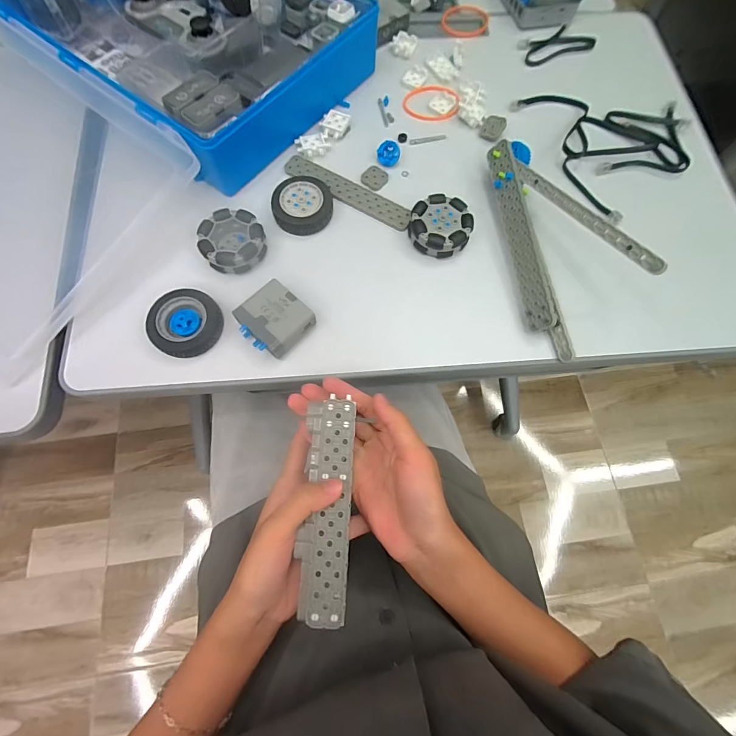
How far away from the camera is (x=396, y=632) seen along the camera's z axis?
0.307 meters

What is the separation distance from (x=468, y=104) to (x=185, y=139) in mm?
313

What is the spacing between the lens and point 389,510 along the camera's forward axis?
11.09 inches

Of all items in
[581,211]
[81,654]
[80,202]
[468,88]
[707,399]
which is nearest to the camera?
[581,211]

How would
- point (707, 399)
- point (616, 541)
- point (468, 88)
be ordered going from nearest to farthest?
point (468, 88) < point (616, 541) < point (707, 399)

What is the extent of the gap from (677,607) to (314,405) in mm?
1027

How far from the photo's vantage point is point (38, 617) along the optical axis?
779 millimetres

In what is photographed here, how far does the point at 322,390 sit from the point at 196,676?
0.716ft

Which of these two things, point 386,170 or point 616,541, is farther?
point 616,541

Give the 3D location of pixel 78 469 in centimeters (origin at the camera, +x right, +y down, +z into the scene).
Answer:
(-69.9, 24.4, 89.8)

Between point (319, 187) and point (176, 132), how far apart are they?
13.5 centimetres

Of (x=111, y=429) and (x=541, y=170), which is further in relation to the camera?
(x=111, y=429)

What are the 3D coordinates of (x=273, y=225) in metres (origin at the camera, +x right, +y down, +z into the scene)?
(-0.094, -0.142, 0.371)

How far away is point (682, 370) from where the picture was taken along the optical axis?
99.8 centimetres

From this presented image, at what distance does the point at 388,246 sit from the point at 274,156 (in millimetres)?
172

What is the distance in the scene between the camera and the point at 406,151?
0.419m

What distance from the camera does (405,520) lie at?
0.889 ft

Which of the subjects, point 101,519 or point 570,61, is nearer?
point 570,61

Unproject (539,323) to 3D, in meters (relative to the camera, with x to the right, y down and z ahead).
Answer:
(0.156, -0.040, 0.339)

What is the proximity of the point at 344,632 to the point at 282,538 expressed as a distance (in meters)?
0.131

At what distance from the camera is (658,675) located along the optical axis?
0.943 feet

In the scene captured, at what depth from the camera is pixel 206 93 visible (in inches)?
13.74

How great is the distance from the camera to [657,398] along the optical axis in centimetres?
97.8
